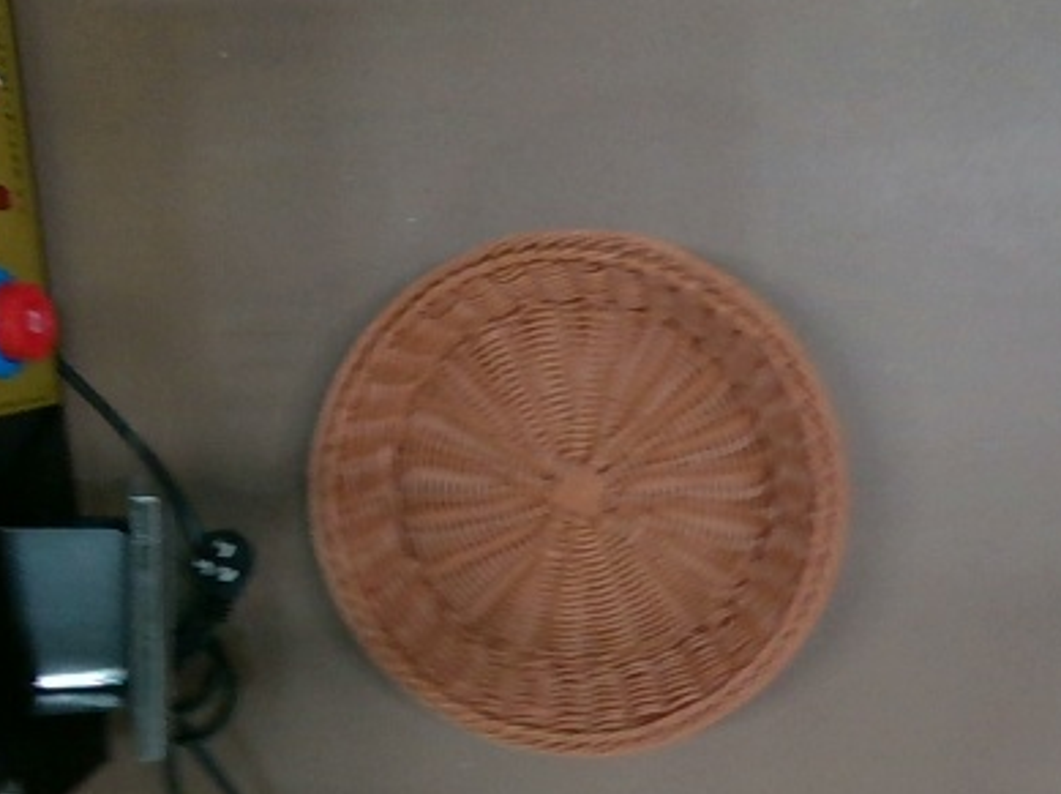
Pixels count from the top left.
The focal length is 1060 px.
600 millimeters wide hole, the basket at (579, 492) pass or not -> Yes
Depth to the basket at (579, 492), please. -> Somewhere near 24.3 inches.
